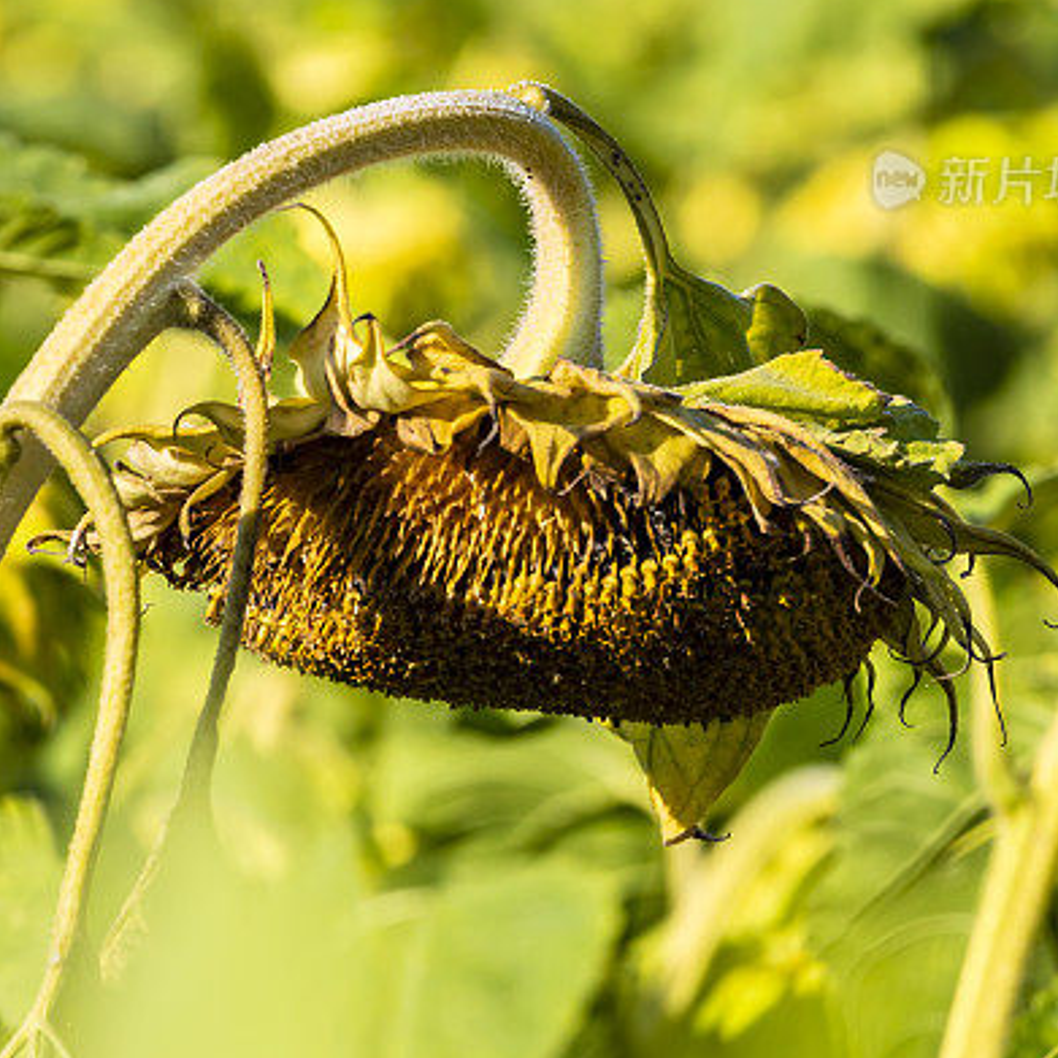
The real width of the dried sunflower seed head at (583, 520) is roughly 20.0 centimetres.
